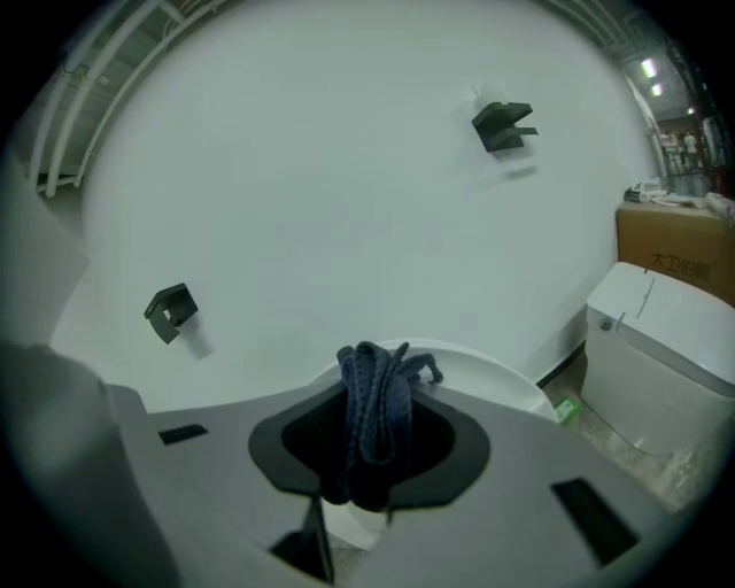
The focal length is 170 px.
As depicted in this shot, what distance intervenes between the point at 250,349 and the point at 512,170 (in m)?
0.929

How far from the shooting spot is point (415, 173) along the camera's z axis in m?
0.349

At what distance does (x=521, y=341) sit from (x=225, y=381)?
1.081m

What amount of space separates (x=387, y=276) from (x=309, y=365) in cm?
33.9

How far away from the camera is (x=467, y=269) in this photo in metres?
0.413

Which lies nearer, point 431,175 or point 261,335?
point 431,175

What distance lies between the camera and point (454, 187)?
14.09 inches

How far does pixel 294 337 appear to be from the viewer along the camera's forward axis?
1.464 ft

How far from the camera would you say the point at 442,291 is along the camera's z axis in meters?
0.427

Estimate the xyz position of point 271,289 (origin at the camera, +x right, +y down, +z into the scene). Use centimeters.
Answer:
(-25.4, -1.6, 41.0)

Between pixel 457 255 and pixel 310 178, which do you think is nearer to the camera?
pixel 310 178

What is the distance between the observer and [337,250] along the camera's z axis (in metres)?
0.392

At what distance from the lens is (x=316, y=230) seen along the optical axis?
377 millimetres

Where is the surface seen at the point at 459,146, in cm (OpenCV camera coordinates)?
(22.5, -37.8, 32.7)

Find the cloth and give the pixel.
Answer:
[376, 395]

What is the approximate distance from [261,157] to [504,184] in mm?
635

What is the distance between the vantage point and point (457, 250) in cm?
40.0
